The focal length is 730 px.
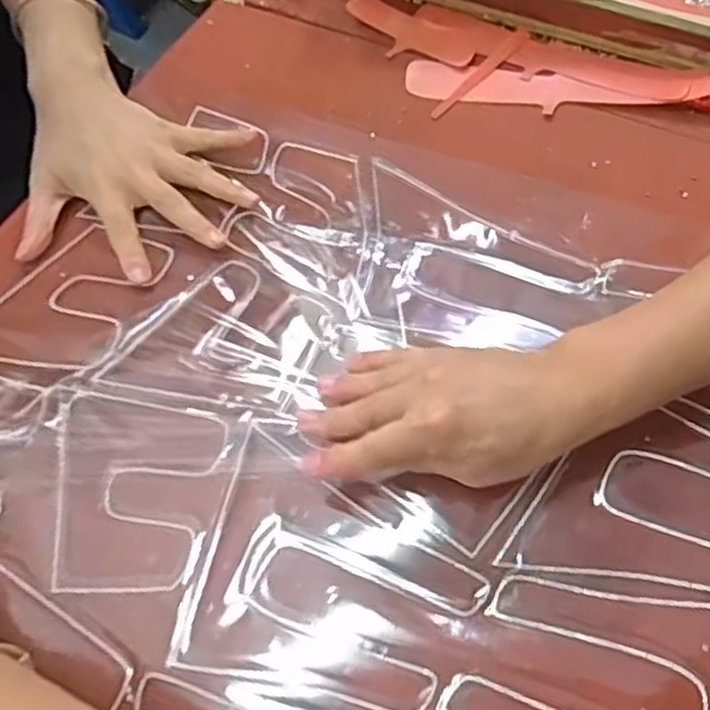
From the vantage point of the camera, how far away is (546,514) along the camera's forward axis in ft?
1.307

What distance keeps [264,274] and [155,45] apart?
4.726ft

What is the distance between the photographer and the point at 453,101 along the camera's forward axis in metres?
0.527

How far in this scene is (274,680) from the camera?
0.394 meters

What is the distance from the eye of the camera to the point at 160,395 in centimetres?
46.6

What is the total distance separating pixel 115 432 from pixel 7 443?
60mm

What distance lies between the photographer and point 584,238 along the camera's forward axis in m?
0.440

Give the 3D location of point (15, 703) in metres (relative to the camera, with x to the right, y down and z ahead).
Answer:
(-0.123, 0.129, 0.340)

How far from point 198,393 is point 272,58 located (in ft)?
0.917

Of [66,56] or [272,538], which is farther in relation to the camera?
[66,56]

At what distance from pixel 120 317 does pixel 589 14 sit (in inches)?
15.42

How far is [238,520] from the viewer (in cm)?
43.2

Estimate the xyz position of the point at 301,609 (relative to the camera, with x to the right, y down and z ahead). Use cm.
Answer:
(-2.1, 12.4, 40.6)

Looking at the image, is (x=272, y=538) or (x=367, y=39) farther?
(x=367, y=39)

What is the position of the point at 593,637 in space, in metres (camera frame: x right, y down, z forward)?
(0.121, 0.140, 0.370)

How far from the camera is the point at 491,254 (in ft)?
1.520

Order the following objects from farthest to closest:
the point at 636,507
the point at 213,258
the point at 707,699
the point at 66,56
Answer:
1. the point at 66,56
2. the point at 213,258
3. the point at 636,507
4. the point at 707,699

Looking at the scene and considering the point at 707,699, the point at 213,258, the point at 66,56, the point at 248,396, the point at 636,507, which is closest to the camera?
the point at 707,699

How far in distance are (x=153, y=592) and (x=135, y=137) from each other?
294 mm

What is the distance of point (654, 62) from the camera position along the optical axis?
0.502m

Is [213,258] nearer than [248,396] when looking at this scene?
No

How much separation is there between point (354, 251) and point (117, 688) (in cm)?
26.1

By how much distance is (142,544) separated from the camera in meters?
0.437
